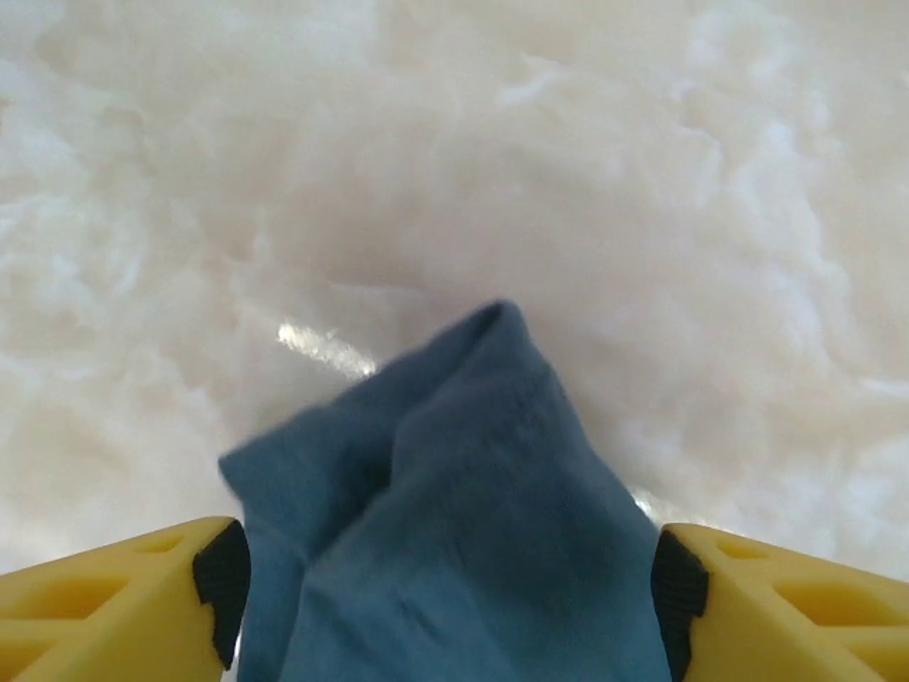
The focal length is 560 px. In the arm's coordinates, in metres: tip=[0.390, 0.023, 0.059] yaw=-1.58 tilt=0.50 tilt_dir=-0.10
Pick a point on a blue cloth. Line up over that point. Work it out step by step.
Blue cloth: pixel (443, 533)
Where the gripper would land: (445, 521)
Error right in the picture ≈ 0.000 m
Error up in the picture ≈ -0.002 m
Picture right, in the arm's axes = (cos(yaw), sin(yaw)) = (cos(-1.58), sin(-1.58)) = (-0.009, -1.000)
Picture up, in the arm's axes = (-sin(yaw), cos(yaw)) = (1.000, -0.009)
Move = error right * picture right + error up * picture up = 0.000 * (-0.009, -1.000) + (-0.002) * (1.000, -0.009) = (-0.002, 0.000) m
Goal = tip + move = (0.390, 0.023) + (-0.002, 0.000) = (0.388, 0.023) m
Distance to move = sqrt((-0.002)^2 + 0.000^2) = 0.002 m
Lined up before the move (within 0.02 m)? 0.002 < 0.02, so yes
